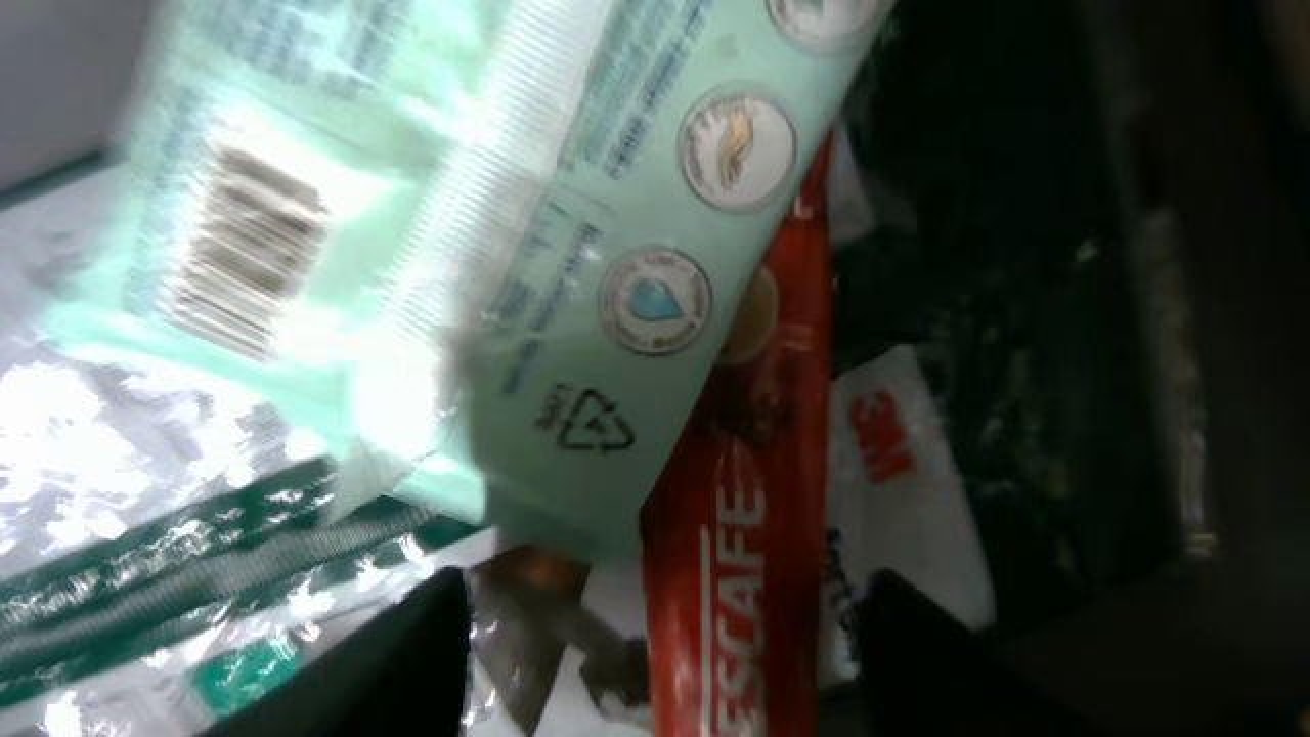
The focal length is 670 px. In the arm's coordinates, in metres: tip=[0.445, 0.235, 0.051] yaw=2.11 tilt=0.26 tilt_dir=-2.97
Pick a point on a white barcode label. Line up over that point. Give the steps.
White barcode label: at (256, 234)
Spot straight below the gripper: (653, 599)
Error right in the image ~ -0.047 m
Error up in the image ~ 0.052 m
Image right, in the arm's axes = (cos(yaw), sin(yaw)) = (cos(2.11), sin(2.11)) = (-0.513, 0.858)
Image up, in the arm's axes = (-sin(yaw), cos(yaw)) = (-0.858, -0.513)
Move = error right * image right + error up * image up = -0.047 * (-0.513, 0.858) + 0.052 * (-0.858, -0.513) = (-0.021, -0.067) m
Goal = tip + move = (0.445, 0.235) + (-0.021, -0.067) = (0.424, 0.168) m
Distance to move = sqrt((-0.021)**2 + (-0.067)**2) = 0.070 m
Lined up before moving (within 0.02 m)? 0.070 >= 0.02, so no
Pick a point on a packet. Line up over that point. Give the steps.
Packet: at (733, 508)
Spot straight below the gripper: (653, 599)
Error right in the image ~ 0.011 m
Error up in the image ~ 0.014 m
Image right, in the arm's axes = (cos(yaw), sin(yaw)) = (cos(2.11), sin(2.11)) = (-0.513, 0.858)
Image up, in the arm's axes = (-sin(yaw), cos(yaw)) = (-0.858, -0.513)
Move = error right * image right + error up * image up = 0.011 * (-0.513, 0.858) + 0.014 * (-0.858, -0.513) = (-0.018, 0.002) m
Goal = tip + move = (0.445, 0.235) + (-0.018, 0.002) = (0.427, 0.237) m
Distance to move = sqrt((-0.018)**2 + 0.002**2) = 0.018 m
Lined up before moving (within 0.02 m)? 0.018 < 0.02, so yes
